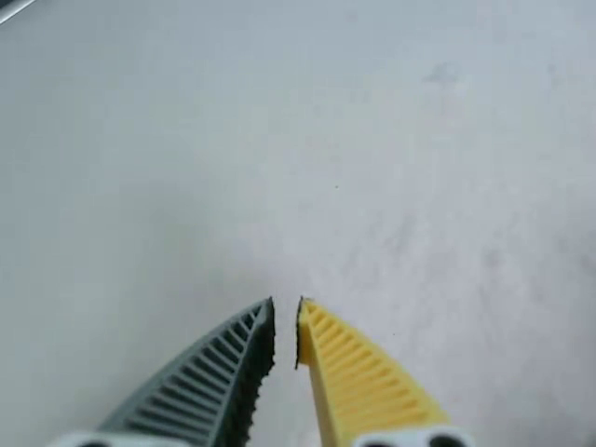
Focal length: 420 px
> Give me the depth of point (456, 49). (in cm)
~28.8 centimeters
> Give me the depth of point (269, 196). (in cm)
~23.8 centimeters
> Give me the depth of point (271, 176). (in cm)
~24.6 centimeters
> Give me the depth of point (443, 37). (in cm)
~29.7 centimeters
> Give me the depth of point (230, 251). (in cm)
~22.1 centimeters
